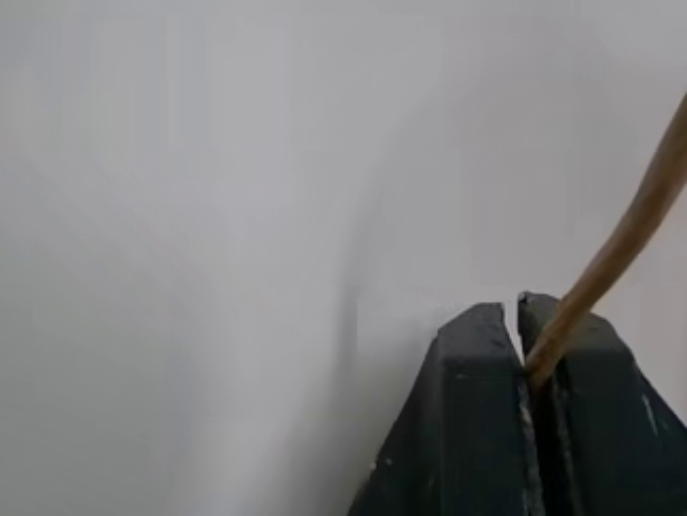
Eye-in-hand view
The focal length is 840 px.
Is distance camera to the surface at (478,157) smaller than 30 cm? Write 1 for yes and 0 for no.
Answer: 1
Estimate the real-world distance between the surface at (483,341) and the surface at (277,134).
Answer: 4.3 cm
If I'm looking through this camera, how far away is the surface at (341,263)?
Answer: 10.7 cm
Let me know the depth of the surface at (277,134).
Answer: 10.6 cm
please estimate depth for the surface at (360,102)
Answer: 11.4 cm
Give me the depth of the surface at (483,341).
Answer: 7.7 cm
